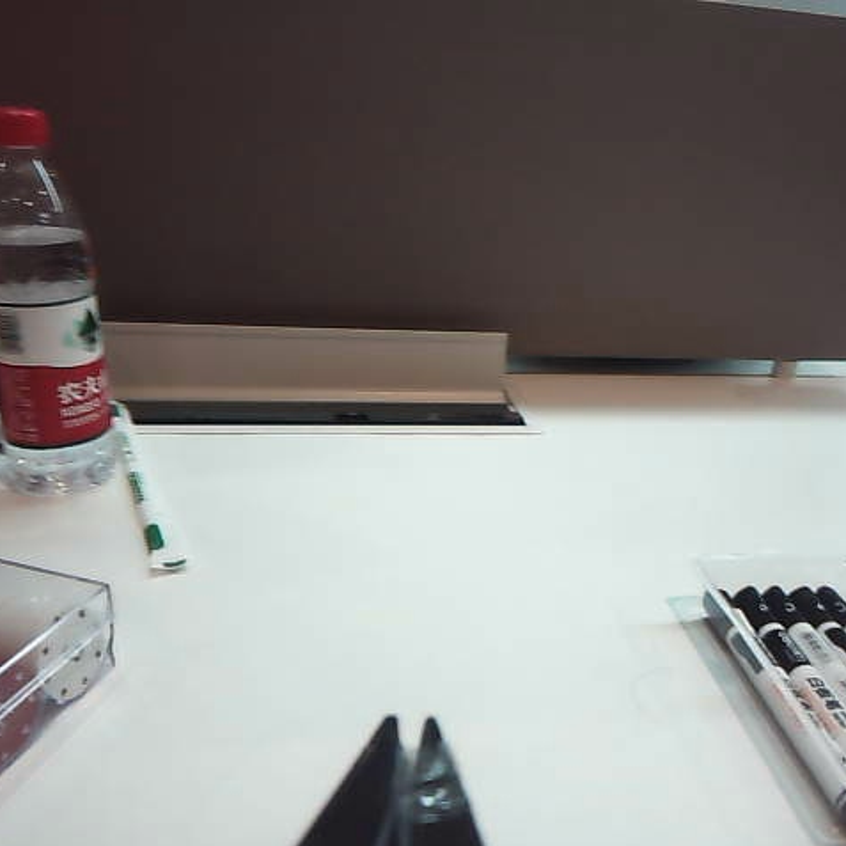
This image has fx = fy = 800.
What's the distance from my viewpoint to the box at (6, 639), in inches?
Roughly 12.9 in.
Should the jaws be shifted right to match up with the box at (6, 639)?
No.
